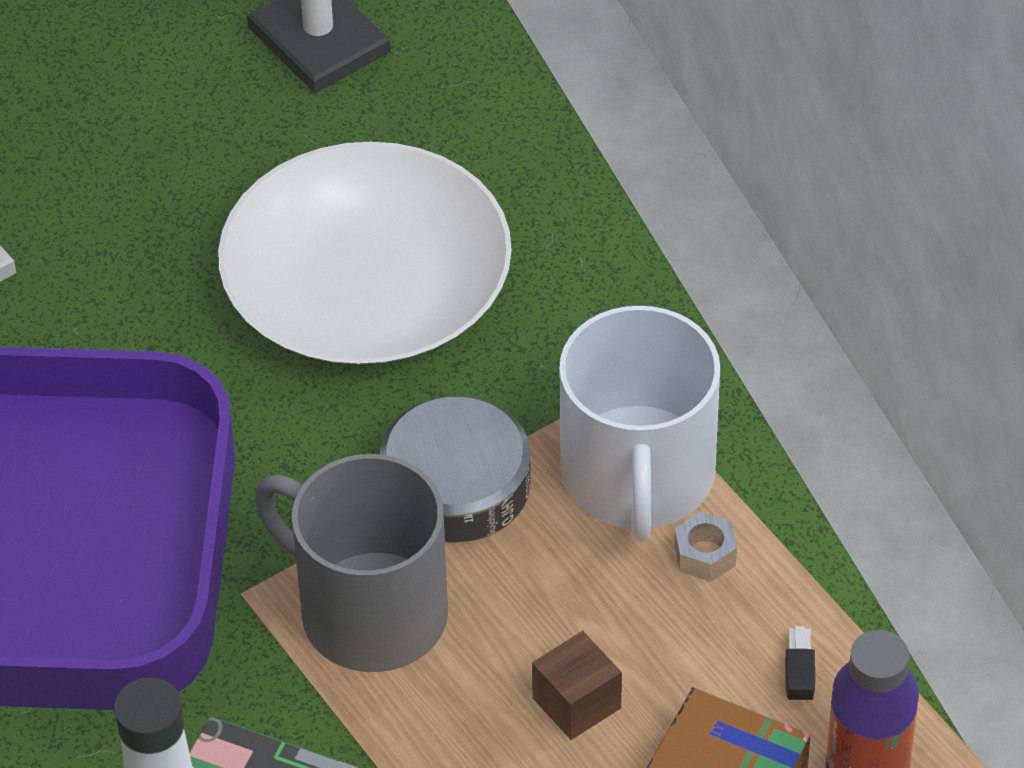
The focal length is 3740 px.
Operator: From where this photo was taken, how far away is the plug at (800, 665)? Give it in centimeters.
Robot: 204 cm
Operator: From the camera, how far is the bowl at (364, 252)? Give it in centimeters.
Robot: 224 cm
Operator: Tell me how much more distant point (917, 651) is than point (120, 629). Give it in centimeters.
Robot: 79 cm
